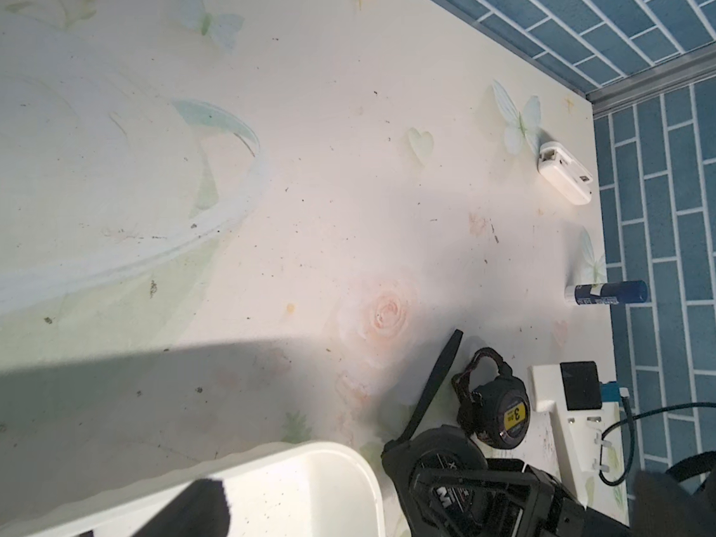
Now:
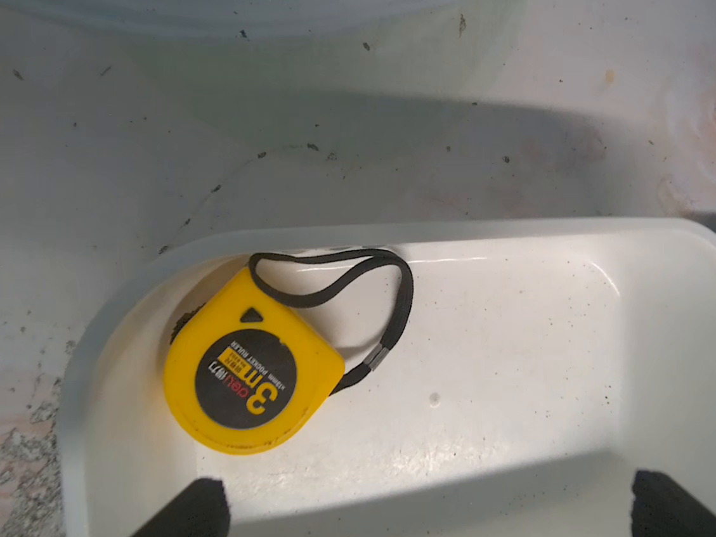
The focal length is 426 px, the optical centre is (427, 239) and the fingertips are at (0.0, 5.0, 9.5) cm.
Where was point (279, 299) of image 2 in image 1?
out of view
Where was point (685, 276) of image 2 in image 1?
[340, 475]
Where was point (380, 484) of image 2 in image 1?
out of view
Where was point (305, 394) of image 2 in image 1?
out of view
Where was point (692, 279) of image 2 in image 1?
[345, 471]
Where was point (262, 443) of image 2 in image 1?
out of view
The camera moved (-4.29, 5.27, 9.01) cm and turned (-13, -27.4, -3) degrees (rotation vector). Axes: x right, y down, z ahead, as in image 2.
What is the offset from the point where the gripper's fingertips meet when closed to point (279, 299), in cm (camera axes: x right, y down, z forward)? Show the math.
In image 1: out of view, so can't triangulate
Depth ≈ 15.7 cm
Right of the camera ≈ -5.5 cm
Down from the camera ≈ 2.0 cm
From the fingertips = (right, down, depth) - fingertips = (-5.5, 2.0, 15.7) - (0.0, 5.0, 9.5) = (-5.5, -3.0, 6.2) cm
Would closing now pinch that exact spot? no
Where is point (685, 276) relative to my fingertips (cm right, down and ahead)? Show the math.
In image 1: (340, 475)
Lens distortion: small
Without the rotation = (340, 475) rotated by (13, 27.4, 3) degrees = (538, 363)
Disparity in x = 538 - 685 = -147 px
Pixels from centre = 538 - 427 = 111 px
Depth = (focal length × move right - pixels from centre × move ahead) / disparity = (426 × (-4.29) - 111 × 9.01) / (-147) = (-1827.54 - 1000.11) / (-147) = -2827.65 / (-147) = 19.2 cm
Right of the camera ≈ 11.6 cm
Down from the camera ≈ 1.5 cm
From the fingertips = (right, down, depth) - fingertips = (11.6, 1.5, 19.2) - (0.0, 5.0, 9.5) = (11.6, -3.5, 9.7) cm
Would closing now pinch that exact spot? no
